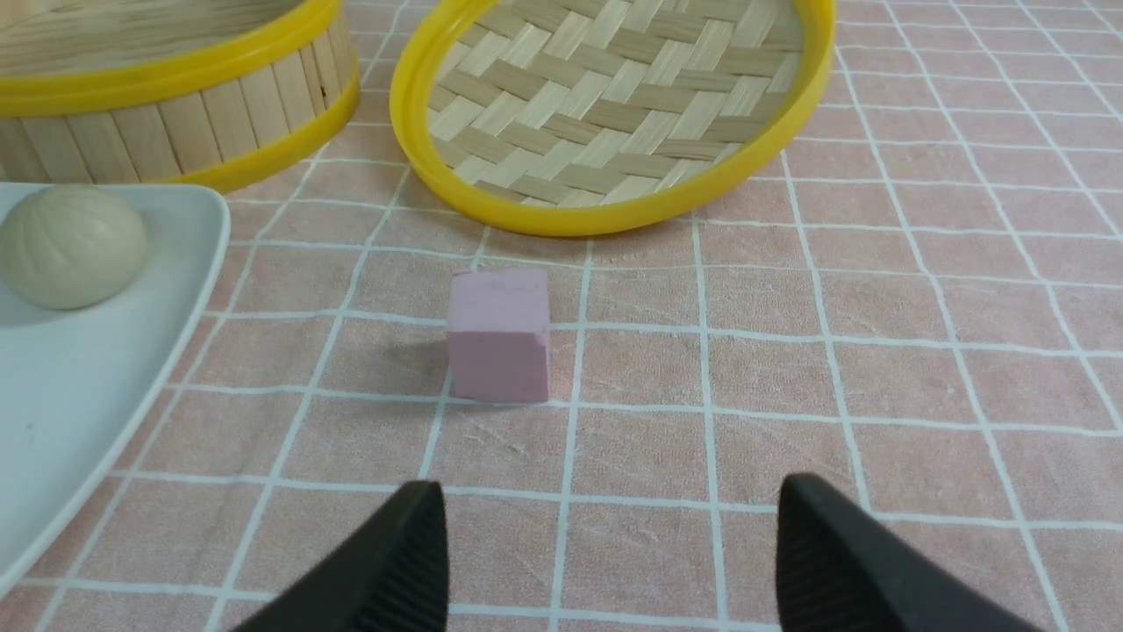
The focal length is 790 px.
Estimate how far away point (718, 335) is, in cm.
31.3
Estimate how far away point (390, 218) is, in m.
0.372
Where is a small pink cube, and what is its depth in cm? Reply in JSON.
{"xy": [497, 299], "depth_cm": 27.6}
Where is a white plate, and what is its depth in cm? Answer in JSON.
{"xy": [88, 358], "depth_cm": 29.8}
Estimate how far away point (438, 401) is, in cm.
28.9
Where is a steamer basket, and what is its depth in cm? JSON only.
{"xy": [590, 112], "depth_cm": 41.4}
